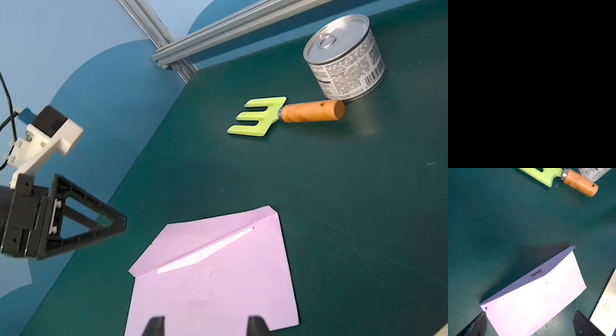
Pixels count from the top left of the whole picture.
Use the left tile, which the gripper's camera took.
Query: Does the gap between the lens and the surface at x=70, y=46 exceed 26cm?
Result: yes
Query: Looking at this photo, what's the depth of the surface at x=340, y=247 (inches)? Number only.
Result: 11.4
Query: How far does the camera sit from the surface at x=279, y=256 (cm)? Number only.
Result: 31.9
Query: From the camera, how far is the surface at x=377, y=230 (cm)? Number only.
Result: 28.1
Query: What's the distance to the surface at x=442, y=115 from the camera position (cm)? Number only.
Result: 31.4
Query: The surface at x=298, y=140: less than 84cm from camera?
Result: yes
